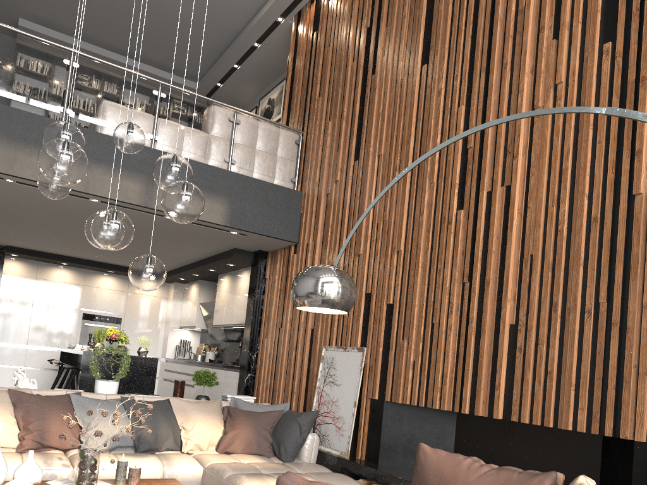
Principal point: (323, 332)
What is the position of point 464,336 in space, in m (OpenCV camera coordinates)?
(1.02, 0.03, 4.02)

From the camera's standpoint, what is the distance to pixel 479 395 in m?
3.80

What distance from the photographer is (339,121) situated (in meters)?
5.94

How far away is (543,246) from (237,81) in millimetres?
7098

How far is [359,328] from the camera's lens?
513 cm

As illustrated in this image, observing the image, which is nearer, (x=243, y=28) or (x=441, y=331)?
(x=441, y=331)

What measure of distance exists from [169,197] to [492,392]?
2.41m

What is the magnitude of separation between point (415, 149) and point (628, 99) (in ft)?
6.20

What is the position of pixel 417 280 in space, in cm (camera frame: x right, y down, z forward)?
(77, -42, 451)

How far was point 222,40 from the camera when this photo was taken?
8266 millimetres

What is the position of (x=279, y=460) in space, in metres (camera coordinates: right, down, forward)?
(-0.39, 1.13, 4.88)

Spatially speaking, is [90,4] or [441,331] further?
[90,4]

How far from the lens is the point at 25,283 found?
29.9 feet

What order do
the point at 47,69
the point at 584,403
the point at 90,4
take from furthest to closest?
the point at 90,4
the point at 47,69
the point at 584,403

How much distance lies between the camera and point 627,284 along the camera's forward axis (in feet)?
10.0

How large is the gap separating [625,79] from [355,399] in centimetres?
308

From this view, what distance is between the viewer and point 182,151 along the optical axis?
5.81m

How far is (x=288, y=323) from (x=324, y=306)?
12.6 feet

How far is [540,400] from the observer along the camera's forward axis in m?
3.41

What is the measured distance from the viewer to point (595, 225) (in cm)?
324

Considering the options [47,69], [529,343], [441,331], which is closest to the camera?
[529,343]

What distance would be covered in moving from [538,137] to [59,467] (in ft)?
13.1

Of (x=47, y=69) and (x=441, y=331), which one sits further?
(x=47, y=69)
